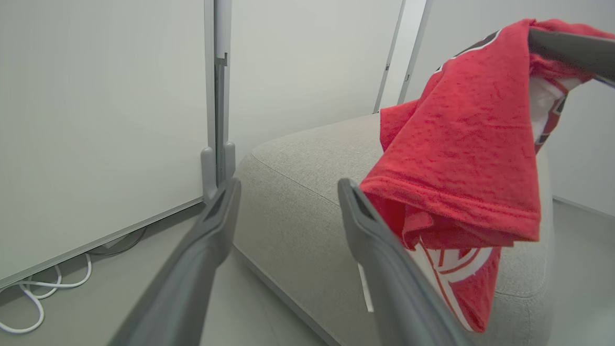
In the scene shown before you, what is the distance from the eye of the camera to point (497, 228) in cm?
16.8

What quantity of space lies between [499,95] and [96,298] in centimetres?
77.9

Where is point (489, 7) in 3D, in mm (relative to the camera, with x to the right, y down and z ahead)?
(757, -691, 1041)

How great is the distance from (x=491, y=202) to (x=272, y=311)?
542 mm

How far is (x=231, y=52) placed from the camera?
0.673 metres

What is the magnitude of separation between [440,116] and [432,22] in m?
1.319

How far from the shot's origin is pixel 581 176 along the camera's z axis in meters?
1.116

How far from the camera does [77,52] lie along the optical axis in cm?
42.5

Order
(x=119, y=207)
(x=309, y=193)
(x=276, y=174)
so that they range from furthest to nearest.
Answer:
(x=119, y=207) > (x=276, y=174) > (x=309, y=193)

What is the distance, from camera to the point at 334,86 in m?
1.118

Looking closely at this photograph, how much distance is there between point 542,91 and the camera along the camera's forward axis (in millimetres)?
190

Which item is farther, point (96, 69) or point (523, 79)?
point (96, 69)

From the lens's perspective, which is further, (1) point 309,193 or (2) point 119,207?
(2) point 119,207

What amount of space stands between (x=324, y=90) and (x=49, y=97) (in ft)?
2.848

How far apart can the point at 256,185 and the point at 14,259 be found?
1.681 ft

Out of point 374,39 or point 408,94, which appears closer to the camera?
point 374,39

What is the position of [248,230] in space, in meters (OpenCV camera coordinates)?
(-0.123, 0.120, 0.529)

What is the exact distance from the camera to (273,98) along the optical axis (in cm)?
86.6

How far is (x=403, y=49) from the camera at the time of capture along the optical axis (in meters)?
1.334

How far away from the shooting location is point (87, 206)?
1.770 feet

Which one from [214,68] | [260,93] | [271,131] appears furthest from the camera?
[271,131]

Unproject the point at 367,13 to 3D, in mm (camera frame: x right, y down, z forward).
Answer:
(257, -682, 1078)
